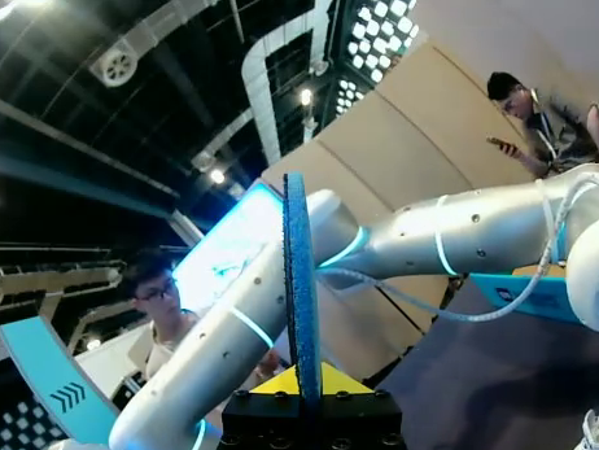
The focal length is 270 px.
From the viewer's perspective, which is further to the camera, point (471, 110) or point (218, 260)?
point (471, 110)

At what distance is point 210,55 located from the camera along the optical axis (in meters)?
3.789

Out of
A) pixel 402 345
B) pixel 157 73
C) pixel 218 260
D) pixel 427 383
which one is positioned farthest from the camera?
pixel 157 73

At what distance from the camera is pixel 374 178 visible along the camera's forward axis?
7.449 feet

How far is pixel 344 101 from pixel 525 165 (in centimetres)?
545.0

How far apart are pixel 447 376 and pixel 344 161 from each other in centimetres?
195.1

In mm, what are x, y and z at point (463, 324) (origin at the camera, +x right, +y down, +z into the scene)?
(510, 295, 696)

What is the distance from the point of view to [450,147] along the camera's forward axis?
89.15 inches

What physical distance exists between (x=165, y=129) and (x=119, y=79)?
160.3 cm

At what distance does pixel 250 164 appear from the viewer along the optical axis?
675.2 cm

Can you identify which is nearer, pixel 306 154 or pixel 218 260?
pixel 218 260

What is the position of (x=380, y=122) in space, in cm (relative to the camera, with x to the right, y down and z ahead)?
(72.7, -96.6, 233.0)

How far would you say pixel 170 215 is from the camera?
5939mm

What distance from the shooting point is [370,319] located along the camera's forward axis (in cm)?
189.8

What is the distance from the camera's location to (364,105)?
7.696 feet

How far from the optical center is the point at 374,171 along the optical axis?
89.63 inches

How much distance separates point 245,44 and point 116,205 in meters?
3.807
